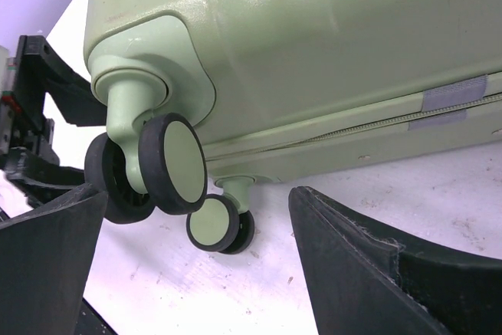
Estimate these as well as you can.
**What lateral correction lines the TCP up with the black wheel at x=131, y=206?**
Left by 0.035 m.

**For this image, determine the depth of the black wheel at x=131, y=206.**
0.178 m.

